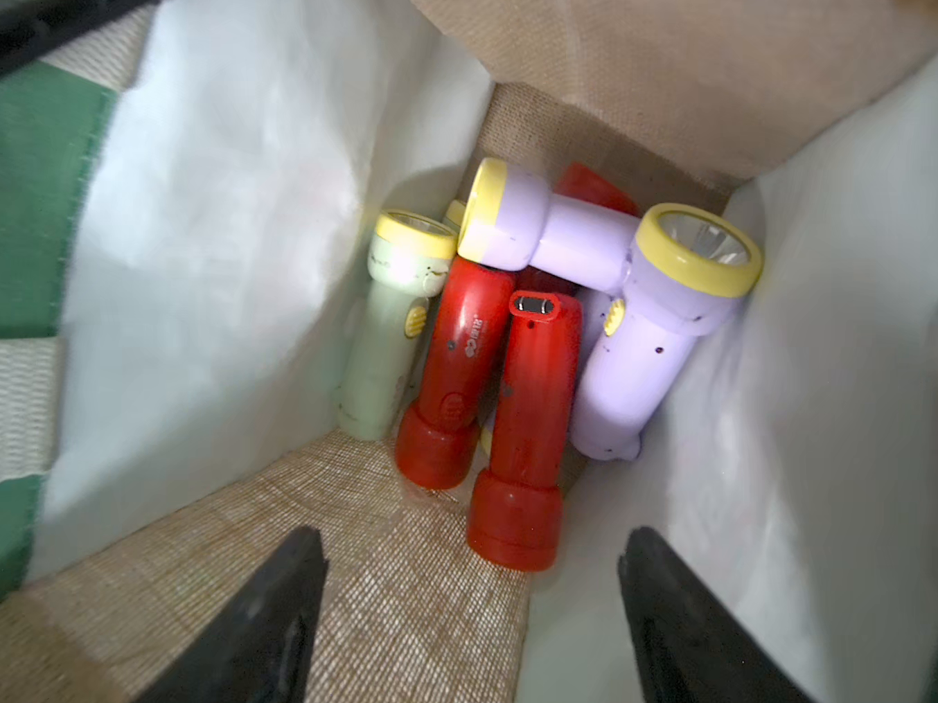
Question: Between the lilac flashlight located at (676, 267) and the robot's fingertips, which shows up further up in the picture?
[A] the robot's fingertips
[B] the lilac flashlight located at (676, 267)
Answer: B

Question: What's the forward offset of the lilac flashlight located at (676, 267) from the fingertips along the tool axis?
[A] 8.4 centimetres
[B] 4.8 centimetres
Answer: A

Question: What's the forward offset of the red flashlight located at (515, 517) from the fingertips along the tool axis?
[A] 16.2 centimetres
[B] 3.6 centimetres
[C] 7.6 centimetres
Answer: C

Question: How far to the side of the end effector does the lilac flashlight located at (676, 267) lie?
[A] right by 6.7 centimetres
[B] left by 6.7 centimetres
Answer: A

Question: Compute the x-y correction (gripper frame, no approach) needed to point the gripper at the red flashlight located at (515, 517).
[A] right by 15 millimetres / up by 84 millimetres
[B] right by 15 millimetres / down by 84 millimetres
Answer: B

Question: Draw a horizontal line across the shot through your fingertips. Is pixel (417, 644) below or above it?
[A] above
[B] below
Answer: B

